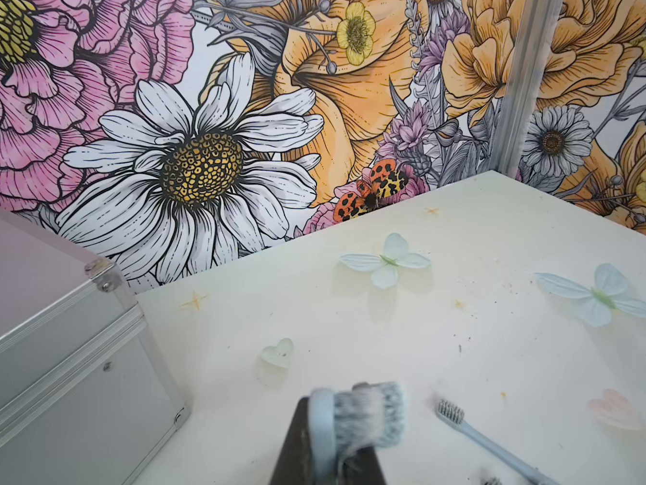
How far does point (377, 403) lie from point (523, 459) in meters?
0.249

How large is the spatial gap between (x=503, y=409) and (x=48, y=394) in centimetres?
32.6

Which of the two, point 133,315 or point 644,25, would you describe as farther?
point 644,25

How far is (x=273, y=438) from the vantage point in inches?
10.82

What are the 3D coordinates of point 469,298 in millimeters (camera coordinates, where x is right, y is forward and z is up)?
(172, 381, -61)

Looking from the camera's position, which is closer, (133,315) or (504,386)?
(133,315)

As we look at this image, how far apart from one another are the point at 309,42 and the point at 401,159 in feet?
0.788

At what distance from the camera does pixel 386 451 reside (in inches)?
10.24

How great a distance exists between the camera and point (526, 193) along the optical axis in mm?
559

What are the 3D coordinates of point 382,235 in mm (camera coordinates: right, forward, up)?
(91, 493, 11)

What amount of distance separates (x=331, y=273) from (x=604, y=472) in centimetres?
30.0

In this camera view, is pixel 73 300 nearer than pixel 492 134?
Yes

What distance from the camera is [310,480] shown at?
0.216 ft

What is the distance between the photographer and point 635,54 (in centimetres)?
44.2

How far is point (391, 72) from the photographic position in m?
0.462

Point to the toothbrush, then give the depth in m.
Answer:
[368, 416], 0.079 m

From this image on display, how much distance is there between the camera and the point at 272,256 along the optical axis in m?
0.467

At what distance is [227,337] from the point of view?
36.0 centimetres
